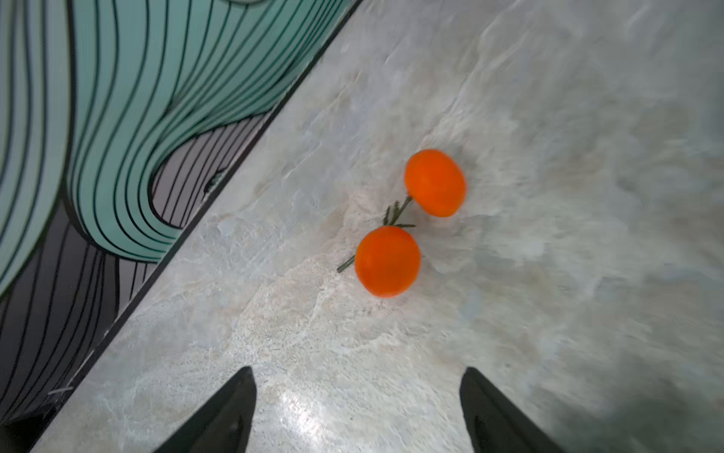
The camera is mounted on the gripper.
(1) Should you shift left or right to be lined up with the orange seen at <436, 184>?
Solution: right
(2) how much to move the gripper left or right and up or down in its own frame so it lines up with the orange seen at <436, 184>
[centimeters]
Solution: 5.1 cm right, 3.8 cm up
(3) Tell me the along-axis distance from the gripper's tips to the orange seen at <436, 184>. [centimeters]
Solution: approximately 9.8 cm
